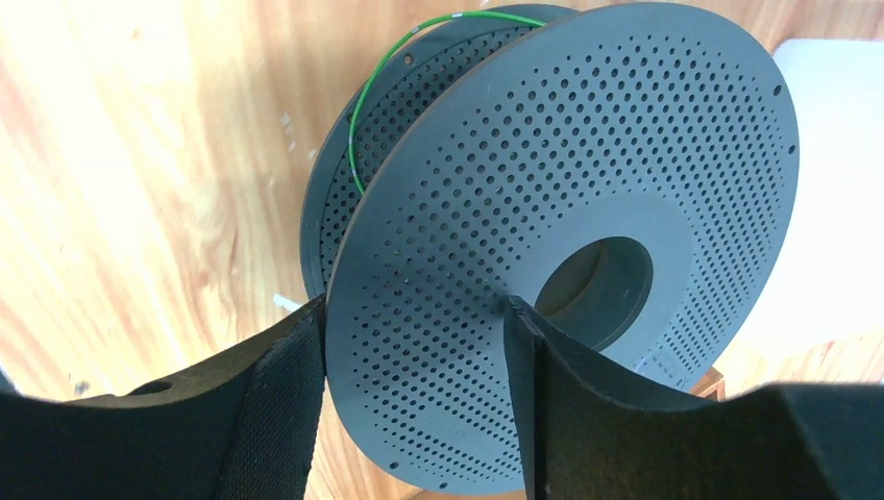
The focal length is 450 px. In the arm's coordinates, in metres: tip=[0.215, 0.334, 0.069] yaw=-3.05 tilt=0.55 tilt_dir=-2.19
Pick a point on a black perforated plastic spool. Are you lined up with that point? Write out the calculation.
Black perforated plastic spool: at (615, 130)
Spot straight below the gripper: (420, 306)
Error right in the image ~ 0.058 m
Error up in the image ~ 0.056 m
Image right, in the arm's axes = (cos(yaw), sin(yaw)) = (cos(-3.05), sin(-3.05)) = (-0.996, -0.091)
Image up, in the arm's axes = (-sin(yaw), cos(yaw)) = (0.091, -0.996)
Move = error right * image right + error up * image up = 0.058 * (-0.996, -0.091) + 0.056 * (0.091, -0.996) = (-0.053, -0.061) m
New position = tip + move = (0.215, 0.334) + (-0.053, -0.061) = (0.162, 0.273) m
Length of the move = sqrt((-0.053)**2 + (-0.061)**2) = 0.081 m
Lined up (within 0.02 m)? 0.081 >= 0.02, so no
